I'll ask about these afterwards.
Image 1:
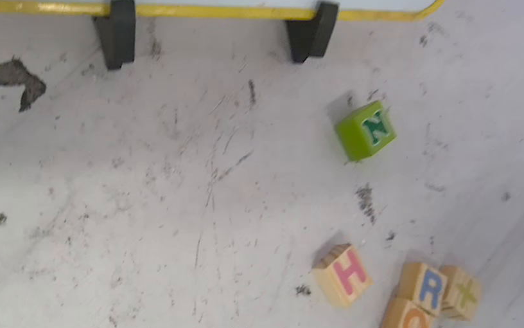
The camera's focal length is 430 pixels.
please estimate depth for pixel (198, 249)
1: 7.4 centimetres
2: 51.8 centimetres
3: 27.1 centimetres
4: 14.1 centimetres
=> 3: 27.1 centimetres
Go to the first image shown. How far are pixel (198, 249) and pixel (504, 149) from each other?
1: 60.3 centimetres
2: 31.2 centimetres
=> 2: 31.2 centimetres
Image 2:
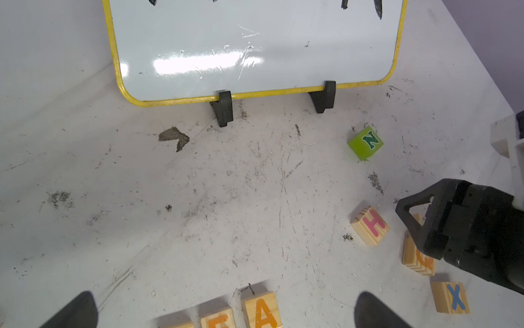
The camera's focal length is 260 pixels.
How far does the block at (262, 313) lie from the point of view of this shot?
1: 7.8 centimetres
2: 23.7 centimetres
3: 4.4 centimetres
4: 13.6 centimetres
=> 2: 23.7 centimetres
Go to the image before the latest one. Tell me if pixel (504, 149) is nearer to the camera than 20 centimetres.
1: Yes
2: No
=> 2: No
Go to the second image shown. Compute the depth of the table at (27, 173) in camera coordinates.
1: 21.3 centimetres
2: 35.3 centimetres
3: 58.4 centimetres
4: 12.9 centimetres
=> 1: 21.3 centimetres
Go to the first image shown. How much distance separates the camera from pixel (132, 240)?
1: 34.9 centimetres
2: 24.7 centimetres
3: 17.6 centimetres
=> 2: 24.7 centimetres
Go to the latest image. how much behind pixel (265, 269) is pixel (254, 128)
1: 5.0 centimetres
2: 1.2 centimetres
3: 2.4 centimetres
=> 1: 5.0 centimetres
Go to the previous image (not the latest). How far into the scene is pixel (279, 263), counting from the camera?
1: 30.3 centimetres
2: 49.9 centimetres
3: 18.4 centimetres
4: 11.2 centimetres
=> 1: 30.3 centimetres
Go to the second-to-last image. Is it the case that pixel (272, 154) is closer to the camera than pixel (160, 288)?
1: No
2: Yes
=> 1: No
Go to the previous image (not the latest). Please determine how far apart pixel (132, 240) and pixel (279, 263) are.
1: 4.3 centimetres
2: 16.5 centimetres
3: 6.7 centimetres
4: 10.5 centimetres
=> 4: 10.5 centimetres
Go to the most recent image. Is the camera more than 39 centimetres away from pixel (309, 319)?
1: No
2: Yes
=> 1: No
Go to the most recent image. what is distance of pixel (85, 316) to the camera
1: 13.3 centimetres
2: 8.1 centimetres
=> 2: 8.1 centimetres
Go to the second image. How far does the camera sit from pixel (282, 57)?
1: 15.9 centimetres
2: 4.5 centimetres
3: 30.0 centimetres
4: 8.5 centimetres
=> 3: 30.0 centimetres
